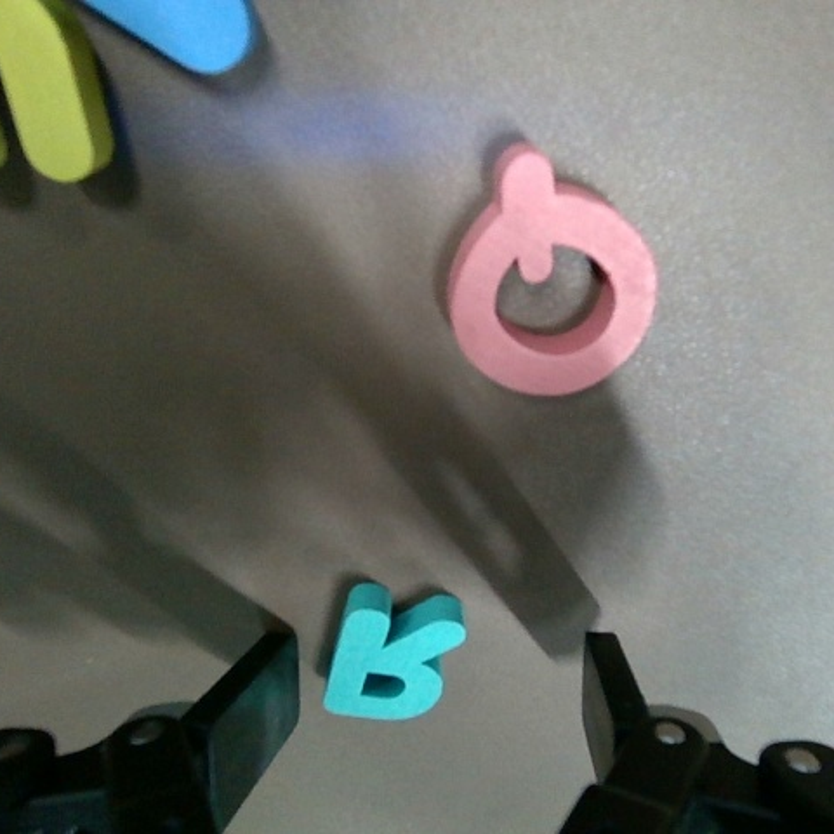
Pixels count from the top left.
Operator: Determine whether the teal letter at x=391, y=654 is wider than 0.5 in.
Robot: Yep
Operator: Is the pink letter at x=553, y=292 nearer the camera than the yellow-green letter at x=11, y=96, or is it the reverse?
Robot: I'd say the yellow-green letter.
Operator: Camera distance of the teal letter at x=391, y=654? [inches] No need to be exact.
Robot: Looks like 6 in.
